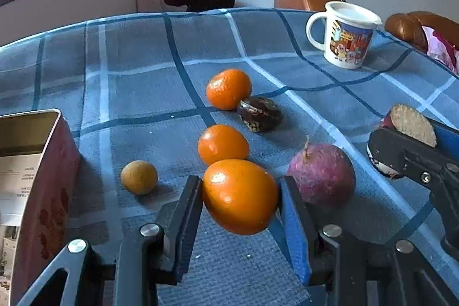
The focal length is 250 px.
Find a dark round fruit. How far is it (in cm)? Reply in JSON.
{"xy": [261, 114], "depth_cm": 22.6}
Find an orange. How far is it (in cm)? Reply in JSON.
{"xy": [239, 192], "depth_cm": 10.3}
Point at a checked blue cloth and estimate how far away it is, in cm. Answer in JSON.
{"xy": [126, 81], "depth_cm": 28.6}
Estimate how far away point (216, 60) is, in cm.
35.5
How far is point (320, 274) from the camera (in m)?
0.06
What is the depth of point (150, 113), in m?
0.25
